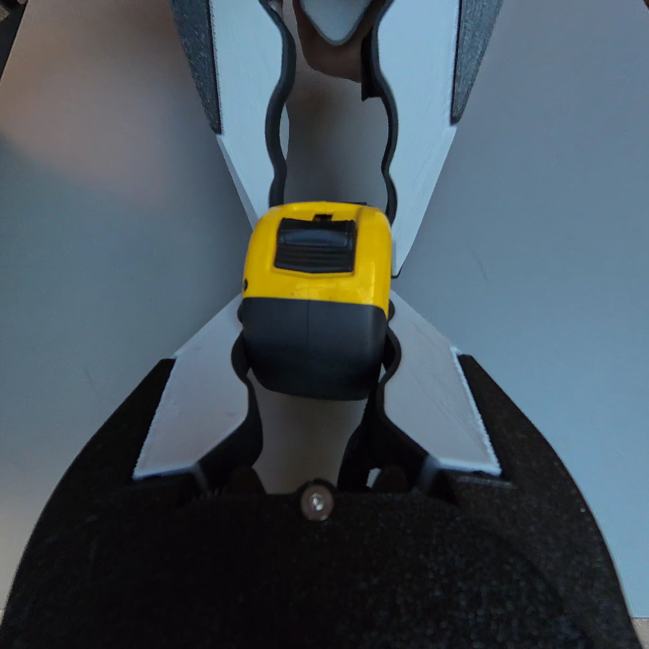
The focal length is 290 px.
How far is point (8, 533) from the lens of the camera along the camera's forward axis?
0.169 m

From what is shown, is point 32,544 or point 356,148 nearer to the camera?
point 32,544

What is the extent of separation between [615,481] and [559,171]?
18.1 centimetres

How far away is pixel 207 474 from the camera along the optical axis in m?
0.064

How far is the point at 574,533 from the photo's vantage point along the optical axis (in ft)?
0.171

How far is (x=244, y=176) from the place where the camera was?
0.117 meters

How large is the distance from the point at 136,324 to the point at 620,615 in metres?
0.234

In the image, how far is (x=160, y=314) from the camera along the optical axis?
19.5 centimetres

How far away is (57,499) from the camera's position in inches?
2.19

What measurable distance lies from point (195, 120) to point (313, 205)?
8.66 inches

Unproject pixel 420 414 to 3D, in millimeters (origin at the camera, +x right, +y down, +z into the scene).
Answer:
(24, 22, 73)

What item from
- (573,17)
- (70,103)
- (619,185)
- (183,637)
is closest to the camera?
(183,637)

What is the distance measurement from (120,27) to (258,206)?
35.7 centimetres

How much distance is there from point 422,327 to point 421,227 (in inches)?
4.34

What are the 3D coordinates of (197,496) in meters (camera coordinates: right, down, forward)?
(-0.028, 0.038, 0.064)

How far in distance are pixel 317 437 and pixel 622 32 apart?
35.8 cm

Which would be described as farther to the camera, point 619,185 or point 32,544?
point 619,185

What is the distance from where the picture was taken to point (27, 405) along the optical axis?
7.45 inches

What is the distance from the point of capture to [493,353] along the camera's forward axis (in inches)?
6.39

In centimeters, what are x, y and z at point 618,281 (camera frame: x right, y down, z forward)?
(16.6, -2.5, 16.4)

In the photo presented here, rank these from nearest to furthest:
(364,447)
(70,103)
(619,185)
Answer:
(364,447) → (619,185) → (70,103)

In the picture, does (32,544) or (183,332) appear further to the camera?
(183,332)

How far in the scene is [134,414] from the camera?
0.236 feet
